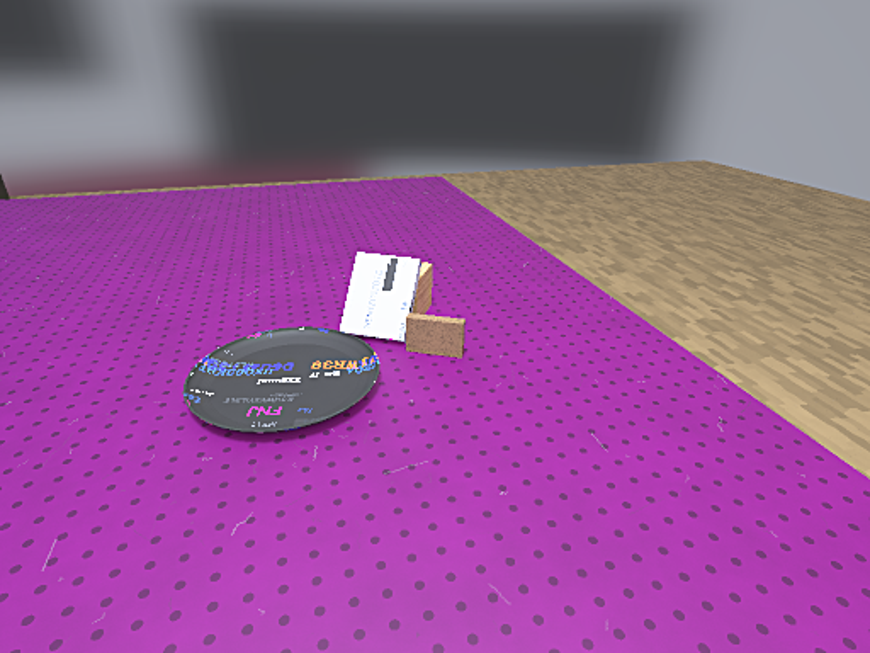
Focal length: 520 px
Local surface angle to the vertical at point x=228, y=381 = 90°
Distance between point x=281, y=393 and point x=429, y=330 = 154 mm
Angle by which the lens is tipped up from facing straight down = 62°
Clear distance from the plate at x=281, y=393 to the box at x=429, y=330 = 37 mm
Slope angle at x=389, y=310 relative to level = 50°
